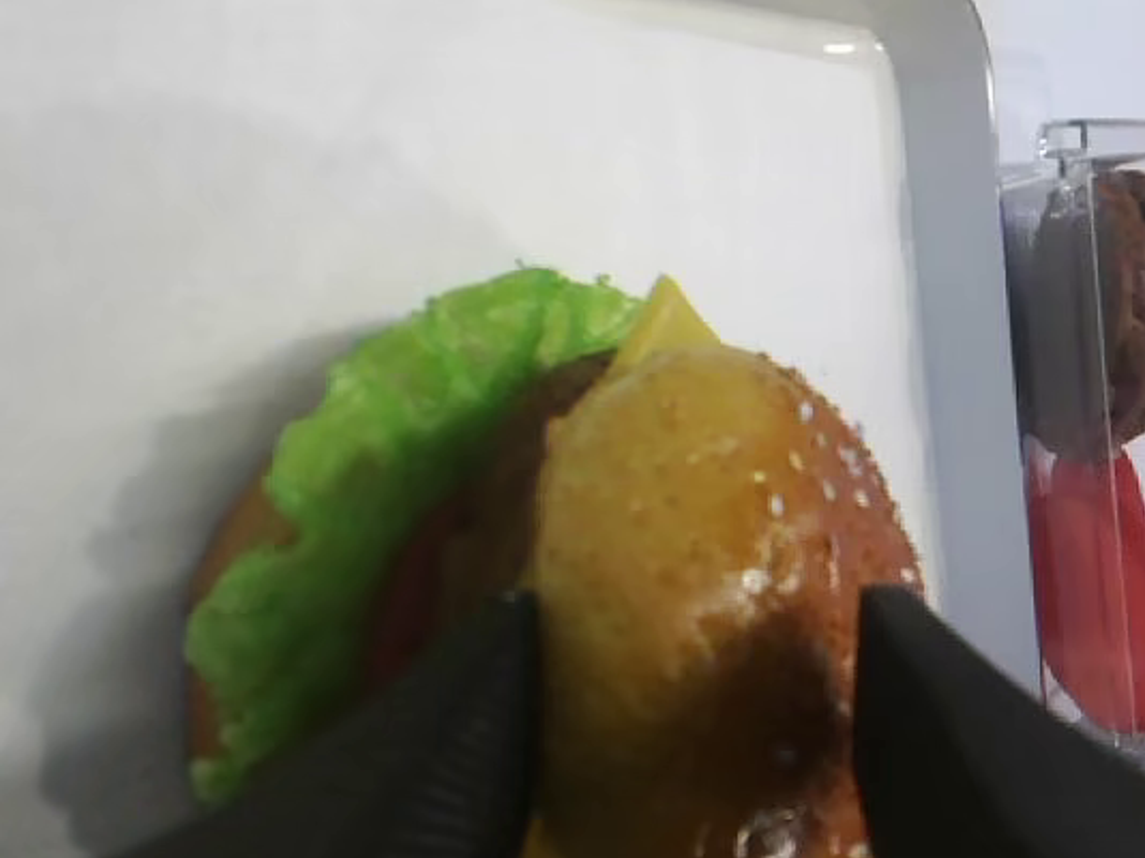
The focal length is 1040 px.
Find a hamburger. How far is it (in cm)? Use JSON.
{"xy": [560, 436], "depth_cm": 12.0}
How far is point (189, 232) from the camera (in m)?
0.14
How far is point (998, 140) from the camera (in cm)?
30.0
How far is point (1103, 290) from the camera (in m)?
0.30
